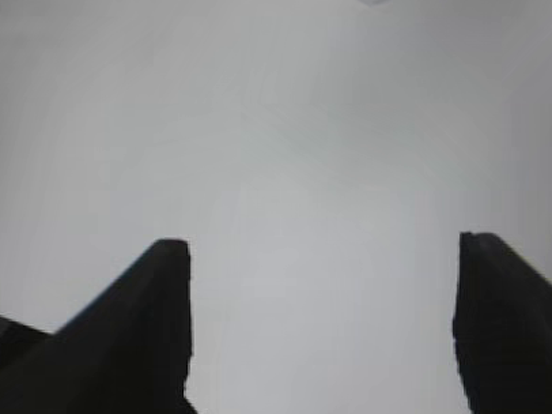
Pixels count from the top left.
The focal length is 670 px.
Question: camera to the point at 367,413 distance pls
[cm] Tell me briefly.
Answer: I'd estimate 34.9 centimeters.

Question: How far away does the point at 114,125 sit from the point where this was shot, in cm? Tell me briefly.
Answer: I'd say 34.3 centimeters.

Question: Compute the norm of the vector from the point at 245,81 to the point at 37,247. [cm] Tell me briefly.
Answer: ~13.8 centimeters

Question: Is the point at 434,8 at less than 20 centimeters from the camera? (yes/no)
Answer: no

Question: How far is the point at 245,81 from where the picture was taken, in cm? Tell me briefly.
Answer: The point at 245,81 sits about 32.9 centimeters away.

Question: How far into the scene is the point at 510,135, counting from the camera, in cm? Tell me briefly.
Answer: Looks like 31.4 centimeters.

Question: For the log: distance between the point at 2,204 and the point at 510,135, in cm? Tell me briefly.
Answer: It's about 25.9 centimeters.

